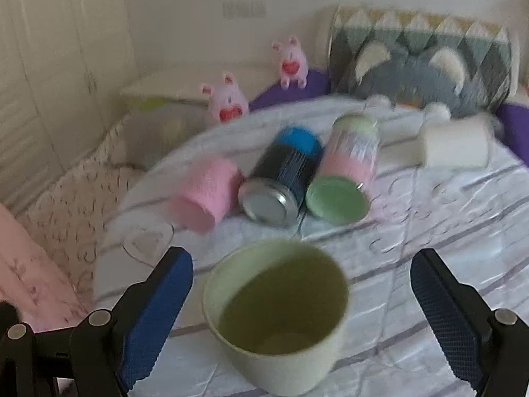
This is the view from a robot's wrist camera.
Reading the picture as a north-up map, is the pink can located at (x=206, y=195) further south than the pale green cup?
Answer: no
Which way would a fan aimed from the pink-green can located at (x=336, y=195) at the pink can located at (x=206, y=195) push the air, right or left as seen by the camera?
Answer: left
With equal real widths, which would appear narrower in the image: the pink-green can located at (x=336, y=195) or the pale green cup?
Answer: the pink-green can
Shifting my gaze from the pink-green can located at (x=336, y=195) to the pink can located at (x=206, y=195) in this shot, do my eyes move right or left?
Answer: left
